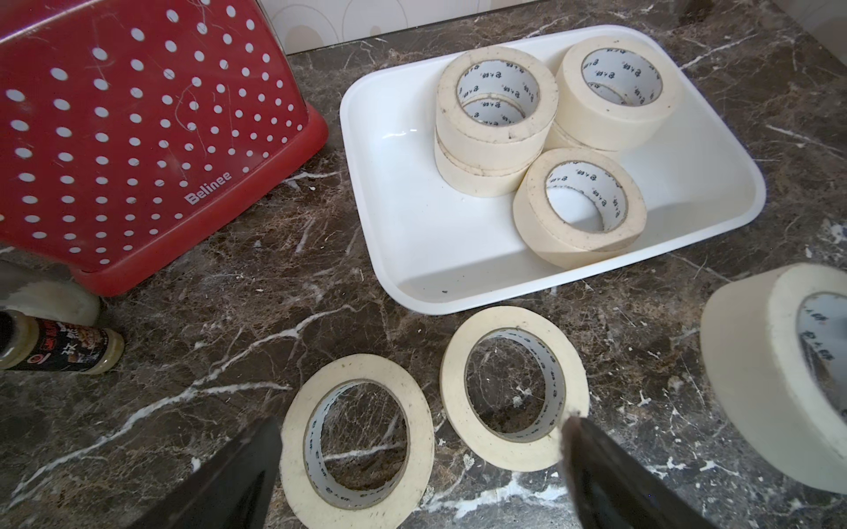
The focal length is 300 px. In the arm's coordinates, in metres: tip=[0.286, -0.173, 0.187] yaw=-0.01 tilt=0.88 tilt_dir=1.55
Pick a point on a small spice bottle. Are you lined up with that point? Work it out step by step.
Small spice bottle: at (84, 355)
Where the gripper would land if lowered vertically: (419, 414)
Error right in the image ≈ -0.280 m
Error up in the image ≈ 0.042 m
Image right, in the arm's axes = (cos(yaw), sin(yaw)) = (cos(-0.01), sin(-0.01)) = (1.000, -0.010)
Image up, in the arm's axes = (-sin(yaw), cos(yaw)) = (0.010, 1.000)
Move = error right * image right + error up * image up = -0.280 * (1.000, -0.010) + 0.042 * (0.010, 1.000) = (-0.280, 0.045) m
Goal = tip + move = (0.286, -0.173) + (-0.280, 0.045) = (0.006, -0.128) m
Distance to move = sqrt((-0.280)^2 + 0.045^2) = 0.284 m
Lined up (within 0.02 m)? 0.284 >= 0.02, so no
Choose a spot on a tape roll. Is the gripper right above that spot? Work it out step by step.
Tape roll: at (525, 450)
Where the gripper would land if lowered vertically: (419, 414)
Error right in the image ≈ 0.078 m
Error up in the image ≈ -0.023 m
Image right, in the arm's axes = (cos(yaw), sin(yaw)) = (cos(-0.01), sin(-0.01)) = (1.000, -0.010)
Image up, in the arm's axes = (-sin(yaw), cos(yaw)) = (0.010, 1.000)
Move = error right * image right + error up * image up = 0.078 * (1.000, -0.010) + (-0.023) * (0.010, 1.000) = (0.078, -0.024) m
Goal = tip + move = (0.286, -0.173) + (0.078, -0.024) = (0.364, -0.197) m
Distance to move = sqrt(0.078^2 + (-0.024)^2) = 0.082 m
Lined up (within 0.02 m)? 0.082 >= 0.02, so no
